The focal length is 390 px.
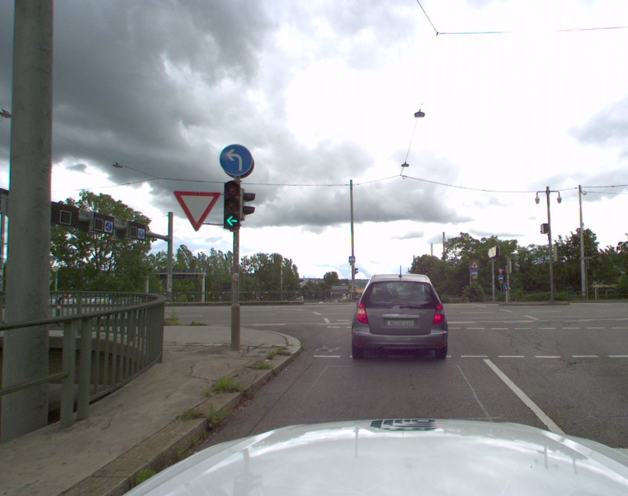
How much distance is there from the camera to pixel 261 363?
21.3ft

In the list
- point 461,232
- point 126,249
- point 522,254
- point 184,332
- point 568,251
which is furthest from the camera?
point 126,249

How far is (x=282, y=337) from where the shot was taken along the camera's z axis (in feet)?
29.8

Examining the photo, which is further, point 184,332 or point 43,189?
point 184,332

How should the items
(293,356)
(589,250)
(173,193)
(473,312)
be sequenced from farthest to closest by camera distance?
(589,250) → (473,312) → (173,193) → (293,356)

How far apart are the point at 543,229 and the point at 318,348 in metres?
16.5

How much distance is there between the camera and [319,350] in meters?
8.04

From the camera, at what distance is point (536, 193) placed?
64.2 ft

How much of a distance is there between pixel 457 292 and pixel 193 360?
49856 mm

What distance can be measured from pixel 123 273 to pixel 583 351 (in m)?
81.0

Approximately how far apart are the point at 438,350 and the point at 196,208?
4976mm

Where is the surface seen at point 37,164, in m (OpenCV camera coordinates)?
(-2.54, -0.77, 4.46)

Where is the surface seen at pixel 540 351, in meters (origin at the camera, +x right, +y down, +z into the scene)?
(4.56, 2.05, 7.12)

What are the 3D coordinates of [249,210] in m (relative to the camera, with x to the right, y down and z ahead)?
(-1.16, -0.71, 8.23)

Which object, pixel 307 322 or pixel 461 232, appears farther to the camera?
pixel 461 232

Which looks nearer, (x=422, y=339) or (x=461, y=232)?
(x=422, y=339)

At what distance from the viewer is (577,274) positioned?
3726 centimetres

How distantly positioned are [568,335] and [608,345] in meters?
1.48

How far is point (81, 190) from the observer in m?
82.0

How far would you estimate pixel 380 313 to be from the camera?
6.52 m

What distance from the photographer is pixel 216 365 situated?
657 cm

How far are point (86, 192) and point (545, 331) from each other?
87.8 meters

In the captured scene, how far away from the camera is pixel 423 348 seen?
631 centimetres
